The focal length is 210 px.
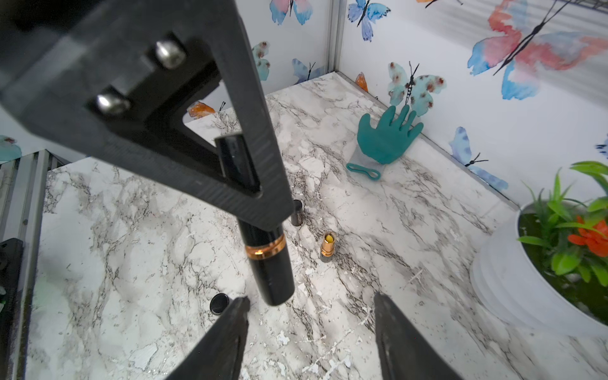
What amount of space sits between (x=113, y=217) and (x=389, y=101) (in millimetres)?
639

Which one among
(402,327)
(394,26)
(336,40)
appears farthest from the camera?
(336,40)

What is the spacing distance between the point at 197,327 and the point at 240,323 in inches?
9.50

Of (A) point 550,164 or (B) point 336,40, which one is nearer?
(A) point 550,164

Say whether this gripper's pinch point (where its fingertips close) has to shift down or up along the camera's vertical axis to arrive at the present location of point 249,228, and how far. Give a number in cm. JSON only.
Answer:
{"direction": "up", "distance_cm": 3.6}

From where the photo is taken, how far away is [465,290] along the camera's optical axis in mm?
299

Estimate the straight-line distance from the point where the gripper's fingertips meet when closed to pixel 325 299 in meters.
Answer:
0.218

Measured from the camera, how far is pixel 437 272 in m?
0.312

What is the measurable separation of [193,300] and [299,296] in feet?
0.470

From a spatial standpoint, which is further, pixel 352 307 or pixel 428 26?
pixel 428 26

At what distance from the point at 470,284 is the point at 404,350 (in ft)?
1.050

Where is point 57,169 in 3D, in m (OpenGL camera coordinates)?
(-0.489, 0.034, -0.419)

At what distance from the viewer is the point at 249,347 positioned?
0.260m

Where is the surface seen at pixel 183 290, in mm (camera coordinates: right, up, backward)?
(-169, -133, -296)

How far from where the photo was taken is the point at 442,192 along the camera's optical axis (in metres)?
0.394

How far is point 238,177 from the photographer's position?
0.262ft

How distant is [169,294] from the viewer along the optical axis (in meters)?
0.293

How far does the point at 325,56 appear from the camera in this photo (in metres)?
0.656

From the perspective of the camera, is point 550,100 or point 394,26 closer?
point 550,100

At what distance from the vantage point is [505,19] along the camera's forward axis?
0.323m

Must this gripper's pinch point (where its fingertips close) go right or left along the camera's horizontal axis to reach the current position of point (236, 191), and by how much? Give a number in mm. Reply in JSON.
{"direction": "left", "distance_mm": 24}

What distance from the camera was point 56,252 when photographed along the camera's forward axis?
0.326 meters

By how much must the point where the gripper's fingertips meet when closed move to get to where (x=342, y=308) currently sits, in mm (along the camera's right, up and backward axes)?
(49, -99, -190)

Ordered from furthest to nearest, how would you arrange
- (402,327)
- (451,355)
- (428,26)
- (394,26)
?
(394,26) > (428,26) > (451,355) > (402,327)

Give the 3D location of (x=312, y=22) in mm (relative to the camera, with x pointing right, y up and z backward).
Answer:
(20, 415, -572)

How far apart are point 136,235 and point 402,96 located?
2.008 feet

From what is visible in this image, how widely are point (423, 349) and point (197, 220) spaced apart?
1.199 ft
